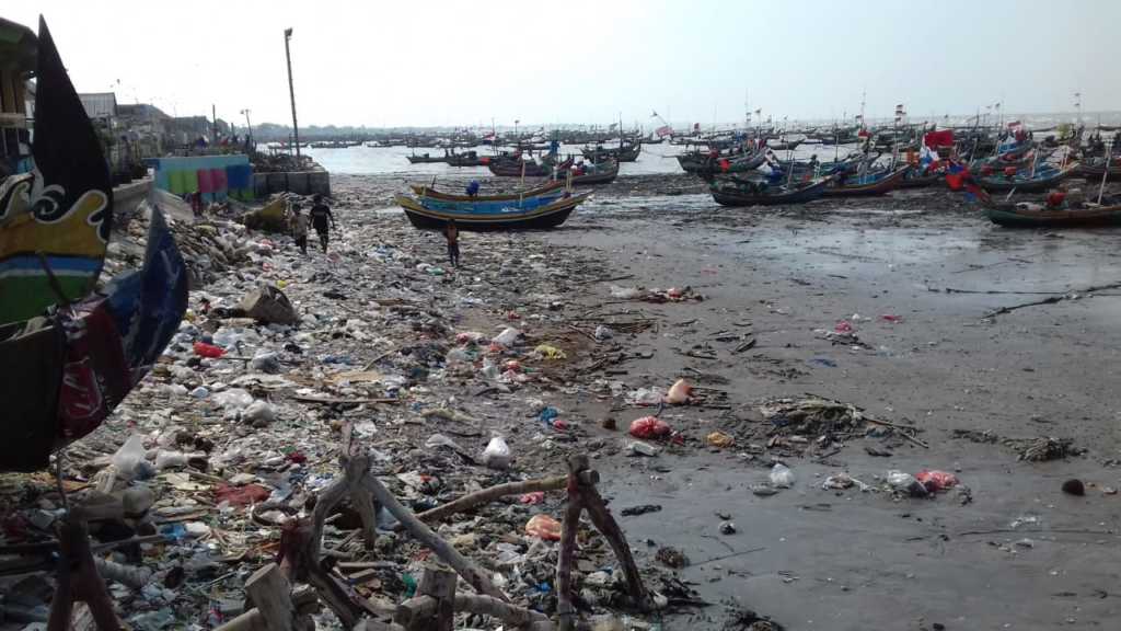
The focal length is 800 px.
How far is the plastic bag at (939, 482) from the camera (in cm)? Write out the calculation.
Edge pixels: (919, 484), (955, 476)
Actual size ≈ 28.2 cm
Apparent size = sqrt((955 - 919)^2 + (484 - 476)^2) = 37 px
Distance from the camera = focal length * actual size / apparent size = 800 * 28.2 / 37 = 609.7 cm
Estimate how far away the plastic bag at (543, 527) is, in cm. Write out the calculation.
Edge pixels: (524, 527), (561, 527)
Actual size ≈ 23.2 cm
Apparent size = 561 - 524 = 37 px
Distance from the camera = focal length * actual size / apparent size = 800 * 23.2 / 37 = 501.6 cm
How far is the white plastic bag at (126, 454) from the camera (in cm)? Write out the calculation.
Edge pixels: (142, 436), (118, 475)
Actual size ≈ 27.8 cm
Apparent size = sqrt((142 - 118)^2 + (475 - 436)^2) = 46 px
Distance from the camera = focal length * actual size / apparent size = 800 * 27.8 / 46 = 483.5 cm
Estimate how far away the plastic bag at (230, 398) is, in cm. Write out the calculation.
Edge pixels: (212, 399), (253, 397)
Actual size ≈ 33.2 cm
Apparent size = sqrt((253 - 212)^2 + (399 - 397)^2) = 41 px
Distance from the camera = focal length * actual size / apparent size = 800 * 33.2 / 41 = 647.8 cm
